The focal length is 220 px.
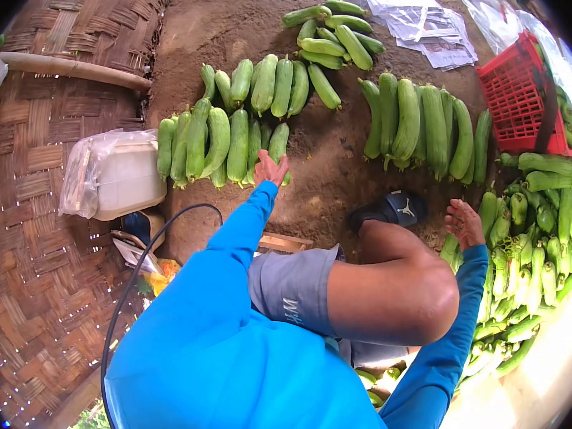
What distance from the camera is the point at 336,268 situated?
0.309m

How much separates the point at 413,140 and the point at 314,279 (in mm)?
422

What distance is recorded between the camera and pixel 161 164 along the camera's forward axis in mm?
685

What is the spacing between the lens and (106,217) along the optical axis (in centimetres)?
57.3

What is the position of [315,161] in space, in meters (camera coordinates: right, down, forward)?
(0.094, -0.165, 0.673)

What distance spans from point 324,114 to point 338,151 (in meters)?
0.126

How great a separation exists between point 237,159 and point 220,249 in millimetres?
323

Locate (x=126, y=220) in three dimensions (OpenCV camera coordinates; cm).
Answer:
(-76.0, 1.9, 85.0)

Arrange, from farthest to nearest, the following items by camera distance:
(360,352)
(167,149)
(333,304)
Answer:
(167,149), (360,352), (333,304)

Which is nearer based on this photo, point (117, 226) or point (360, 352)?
point (360, 352)

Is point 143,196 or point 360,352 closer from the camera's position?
point 360,352

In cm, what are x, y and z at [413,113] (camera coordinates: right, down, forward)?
(32.0, -25.7, 44.2)

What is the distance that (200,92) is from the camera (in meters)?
0.740

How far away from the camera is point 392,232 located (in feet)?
1.045

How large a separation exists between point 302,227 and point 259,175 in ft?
0.812

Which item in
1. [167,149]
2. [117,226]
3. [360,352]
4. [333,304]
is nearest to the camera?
[333,304]

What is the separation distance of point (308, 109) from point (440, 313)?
25.42 inches

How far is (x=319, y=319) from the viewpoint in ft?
0.890

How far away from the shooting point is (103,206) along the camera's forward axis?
1.793 feet

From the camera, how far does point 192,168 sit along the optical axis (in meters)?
0.528

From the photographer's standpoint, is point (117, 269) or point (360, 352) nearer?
point (360, 352)

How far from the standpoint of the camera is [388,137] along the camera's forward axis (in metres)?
0.517

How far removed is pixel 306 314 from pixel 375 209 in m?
0.394
